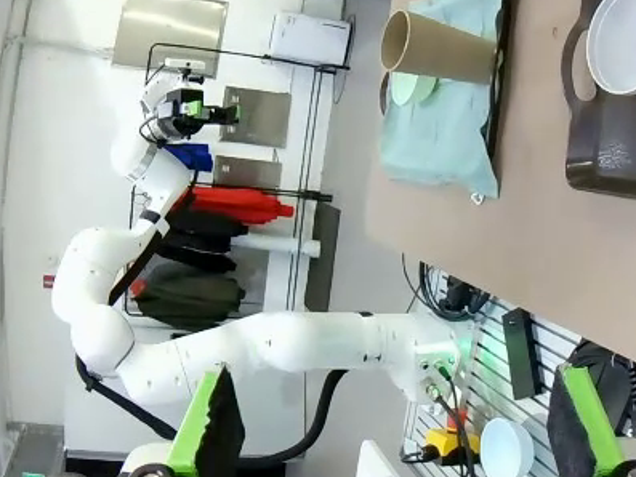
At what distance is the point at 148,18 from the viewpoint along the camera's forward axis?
4.310 meters

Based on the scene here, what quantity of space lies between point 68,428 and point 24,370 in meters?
0.637

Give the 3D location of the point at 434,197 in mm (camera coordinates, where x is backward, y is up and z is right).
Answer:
(-955, 68, 194)

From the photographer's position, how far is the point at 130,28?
4297 mm

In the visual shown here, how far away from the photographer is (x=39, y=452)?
445.4 cm

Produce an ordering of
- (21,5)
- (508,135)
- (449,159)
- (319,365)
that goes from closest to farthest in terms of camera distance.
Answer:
(508,135) < (449,159) < (319,365) < (21,5)

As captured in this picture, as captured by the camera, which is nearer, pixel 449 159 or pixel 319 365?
pixel 449 159

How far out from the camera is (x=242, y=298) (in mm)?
4723

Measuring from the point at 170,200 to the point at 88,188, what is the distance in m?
3.674

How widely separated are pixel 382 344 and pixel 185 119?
0.558 meters

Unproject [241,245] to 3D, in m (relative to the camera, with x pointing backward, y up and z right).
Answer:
(-4.661, -0.058, -0.621)

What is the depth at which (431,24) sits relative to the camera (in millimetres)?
721

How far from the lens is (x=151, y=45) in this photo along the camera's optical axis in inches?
171.59

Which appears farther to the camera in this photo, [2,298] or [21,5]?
[2,298]

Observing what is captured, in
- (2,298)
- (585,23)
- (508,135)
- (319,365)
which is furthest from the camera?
(2,298)

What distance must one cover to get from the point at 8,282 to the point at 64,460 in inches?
61.77

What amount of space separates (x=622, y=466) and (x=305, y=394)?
15.756ft

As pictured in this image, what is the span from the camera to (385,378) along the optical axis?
3.218m

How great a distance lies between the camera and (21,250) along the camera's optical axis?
14.480ft

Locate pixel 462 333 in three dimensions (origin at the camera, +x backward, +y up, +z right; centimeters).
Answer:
(-108.0, -18.4, 27.4)

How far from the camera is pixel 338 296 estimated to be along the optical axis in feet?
13.419

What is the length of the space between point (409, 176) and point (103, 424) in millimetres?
4339

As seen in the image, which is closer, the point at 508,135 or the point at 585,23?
the point at 585,23
